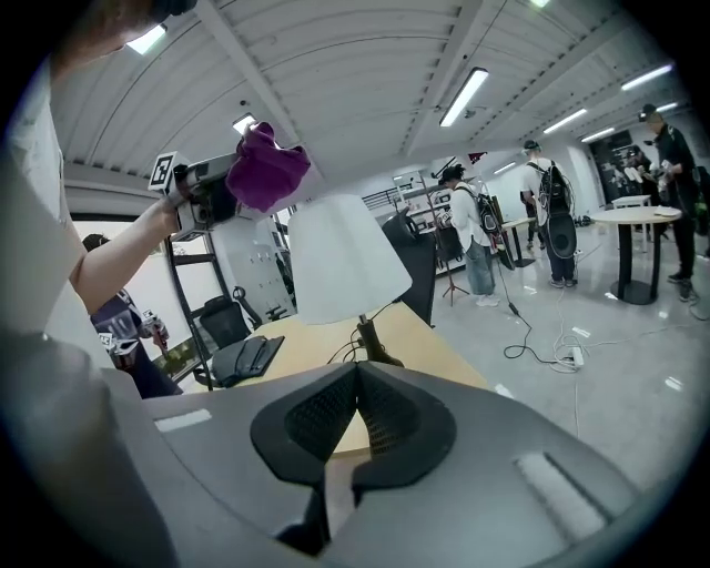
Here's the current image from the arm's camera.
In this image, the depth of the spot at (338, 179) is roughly 3.351 m.
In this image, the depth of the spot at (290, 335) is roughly 0.750 m.
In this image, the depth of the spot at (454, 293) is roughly 2.246 m.
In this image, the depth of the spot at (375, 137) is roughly 2.453 m.
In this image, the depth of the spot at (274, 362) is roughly 0.536 m.
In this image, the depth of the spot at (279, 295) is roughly 3.330 m.
